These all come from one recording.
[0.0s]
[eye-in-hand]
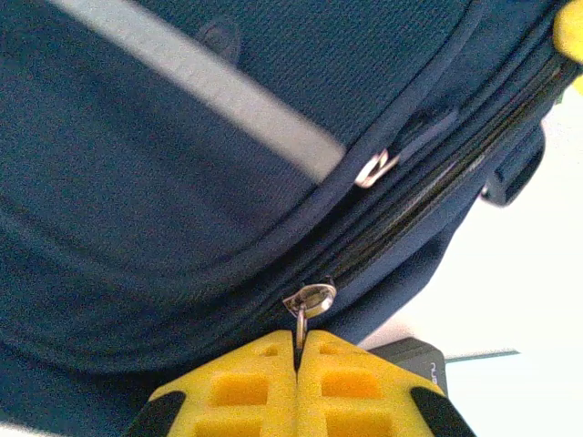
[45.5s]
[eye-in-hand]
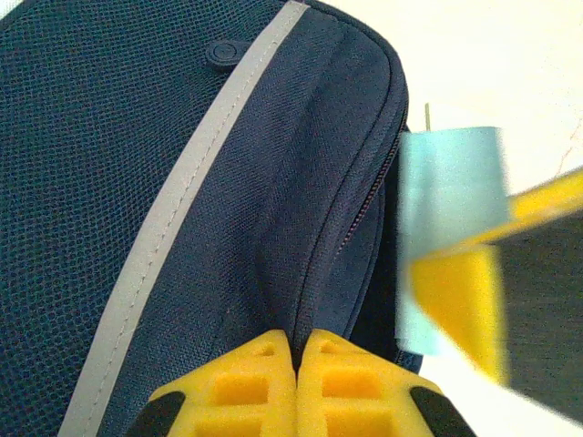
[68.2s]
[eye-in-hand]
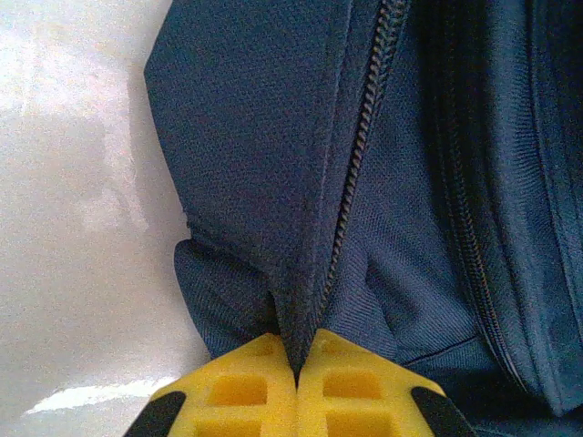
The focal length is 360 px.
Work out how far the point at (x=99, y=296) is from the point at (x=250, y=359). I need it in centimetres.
Approximately 4.6 cm.
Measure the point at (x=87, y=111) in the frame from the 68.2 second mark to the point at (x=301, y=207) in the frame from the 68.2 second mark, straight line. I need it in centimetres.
Approximately 5.9 cm.
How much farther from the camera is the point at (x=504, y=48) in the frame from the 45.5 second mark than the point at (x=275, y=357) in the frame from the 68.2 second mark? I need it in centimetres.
28.8 cm.
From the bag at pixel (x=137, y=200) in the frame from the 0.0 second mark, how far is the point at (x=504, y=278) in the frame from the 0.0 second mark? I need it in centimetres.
Approximately 28.3 cm.
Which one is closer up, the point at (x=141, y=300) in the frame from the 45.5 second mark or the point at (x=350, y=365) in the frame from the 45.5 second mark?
The point at (x=350, y=365) in the frame from the 45.5 second mark.
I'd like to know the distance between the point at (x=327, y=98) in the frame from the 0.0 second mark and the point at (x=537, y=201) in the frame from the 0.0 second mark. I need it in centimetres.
Approximately 27.8 cm.
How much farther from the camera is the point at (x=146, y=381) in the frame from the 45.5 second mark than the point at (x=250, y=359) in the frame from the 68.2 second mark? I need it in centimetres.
2.8 cm.
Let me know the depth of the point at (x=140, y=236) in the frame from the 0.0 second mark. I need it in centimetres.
Approximately 9.0 cm.
